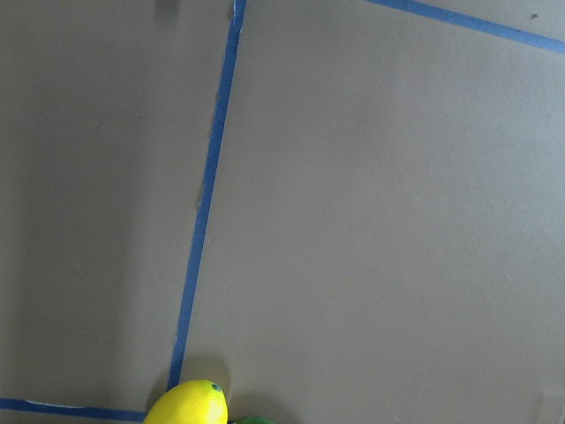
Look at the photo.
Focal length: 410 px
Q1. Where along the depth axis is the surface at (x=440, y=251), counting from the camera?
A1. About 0.383 meters

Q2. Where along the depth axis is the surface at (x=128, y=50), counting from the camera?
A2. About 0.326 meters

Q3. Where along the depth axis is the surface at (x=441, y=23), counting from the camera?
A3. About 0.358 meters

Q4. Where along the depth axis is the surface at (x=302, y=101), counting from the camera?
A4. About 0.349 meters

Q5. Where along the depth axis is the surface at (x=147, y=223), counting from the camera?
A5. About 0.344 meters

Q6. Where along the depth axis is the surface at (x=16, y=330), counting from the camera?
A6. About 0.340 meters

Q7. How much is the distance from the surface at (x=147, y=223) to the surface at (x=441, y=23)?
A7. About 0.308 meters

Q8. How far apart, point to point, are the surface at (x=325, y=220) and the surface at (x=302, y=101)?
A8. About 0.106 meters

